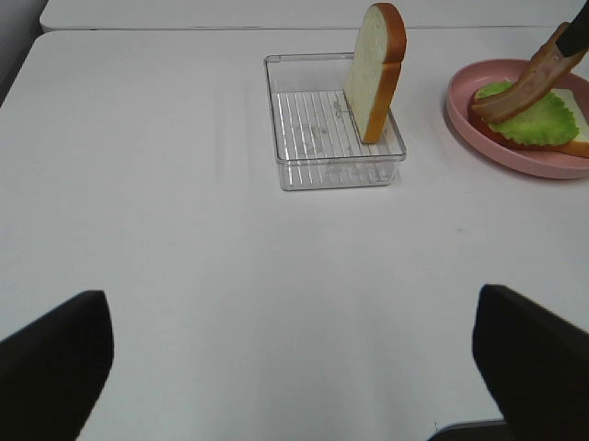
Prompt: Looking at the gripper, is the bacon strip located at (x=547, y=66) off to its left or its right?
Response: Right.

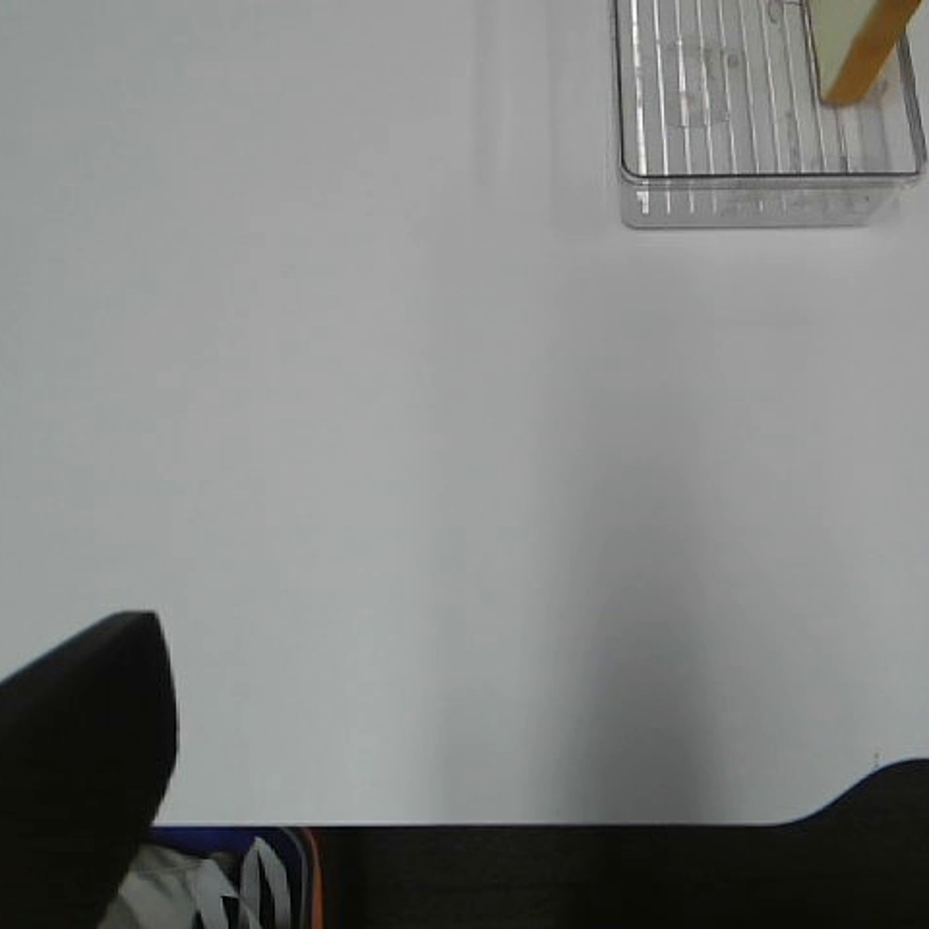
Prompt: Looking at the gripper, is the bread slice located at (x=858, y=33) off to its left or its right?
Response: Right.

